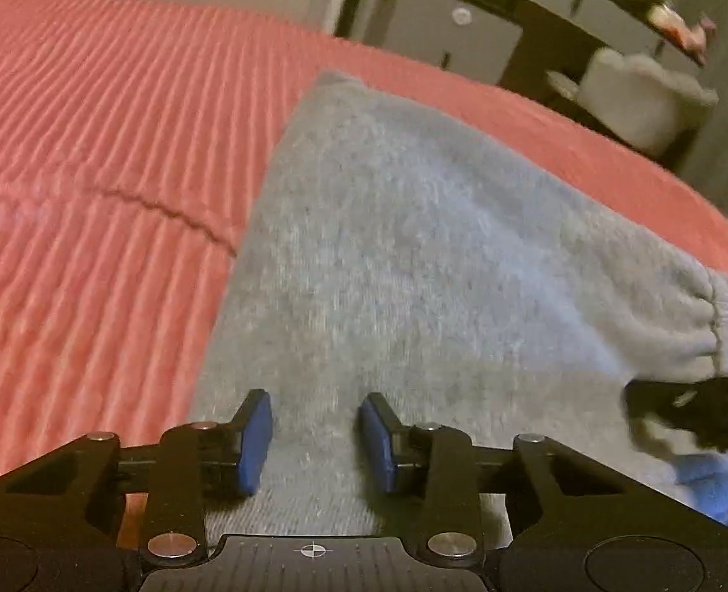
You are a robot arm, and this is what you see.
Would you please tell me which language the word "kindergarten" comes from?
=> German
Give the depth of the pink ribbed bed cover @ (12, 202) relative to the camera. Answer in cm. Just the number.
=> 20.3
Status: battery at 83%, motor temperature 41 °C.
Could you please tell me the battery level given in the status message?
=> 83%
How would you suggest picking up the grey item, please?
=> Pinch a fold of fabric and lift gently
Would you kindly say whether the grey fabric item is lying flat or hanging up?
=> It is lying flat on the ribbed surface.
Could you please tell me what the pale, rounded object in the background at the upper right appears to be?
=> A chair or padded seat
